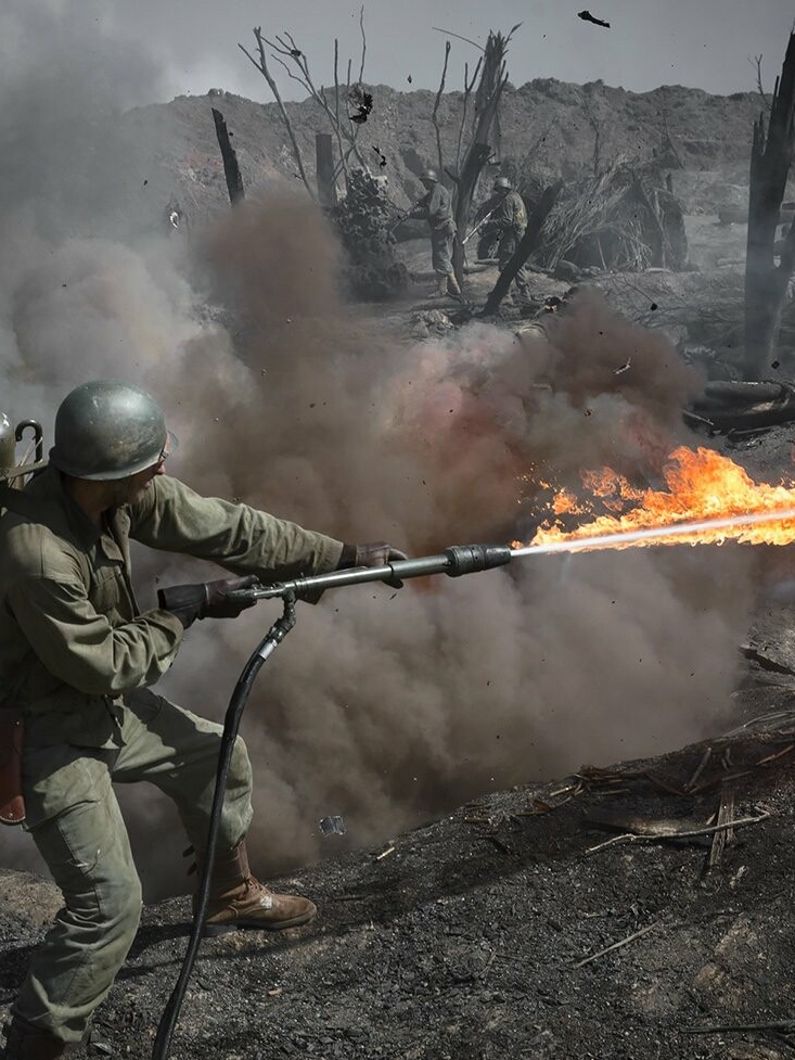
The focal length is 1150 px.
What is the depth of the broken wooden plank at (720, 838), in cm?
522.1
